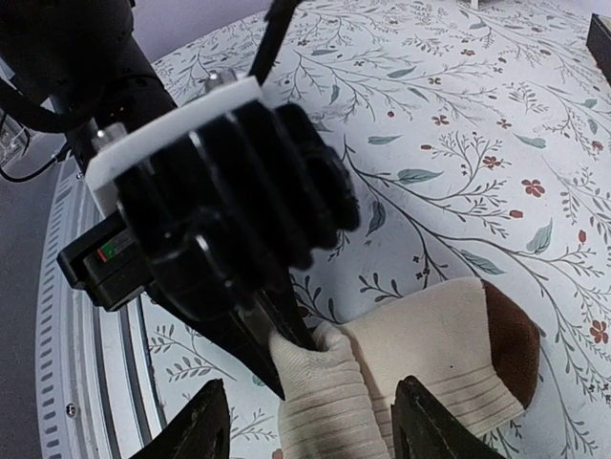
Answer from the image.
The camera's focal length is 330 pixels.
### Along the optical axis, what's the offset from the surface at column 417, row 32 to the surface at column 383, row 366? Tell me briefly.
-20.4cm, approximately.

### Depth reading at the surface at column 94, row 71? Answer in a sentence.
That's 9.9cm.

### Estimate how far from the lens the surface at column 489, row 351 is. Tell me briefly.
Estimated at 12.5cm.

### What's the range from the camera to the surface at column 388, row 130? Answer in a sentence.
I'd estimate 24.4cm.

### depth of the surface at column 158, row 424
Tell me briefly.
About 15.3cm from the camera.

